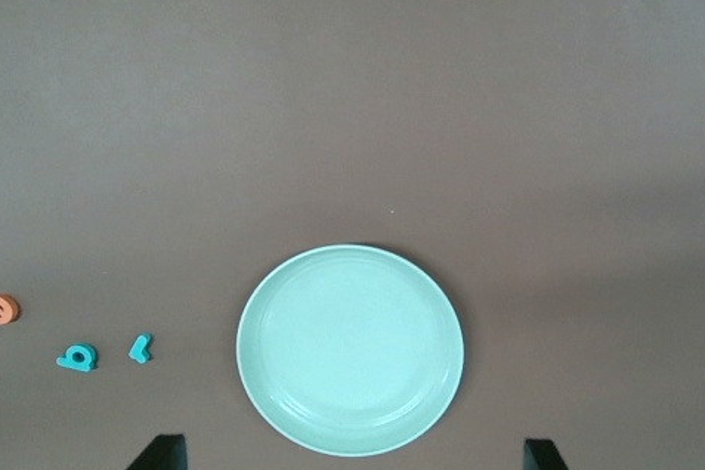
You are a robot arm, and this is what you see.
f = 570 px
Question: Range to the green plate near x=352, y=351? Tell me briefly.
Answer: The camera is separated from the green plate near x=352, y=351 by 52.2 cm.

Question: Can you estimate how wide the green plate near x=352, y=351 actually is? Tell me briefly.
Answer: The green plate near x=352, y=351 has a width of 19.9 cm.

